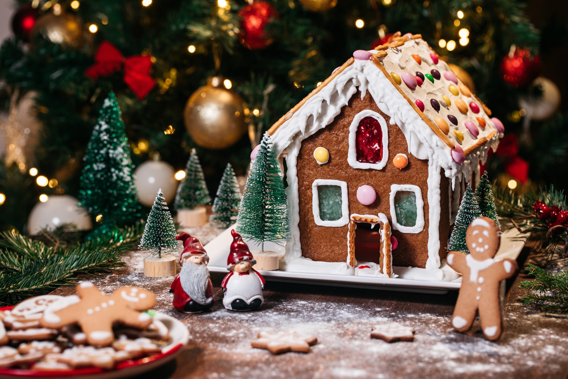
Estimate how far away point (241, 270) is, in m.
1.468
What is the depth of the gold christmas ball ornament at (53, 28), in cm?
269.9
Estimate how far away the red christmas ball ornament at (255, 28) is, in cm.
238.1
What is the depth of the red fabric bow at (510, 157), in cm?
277.1
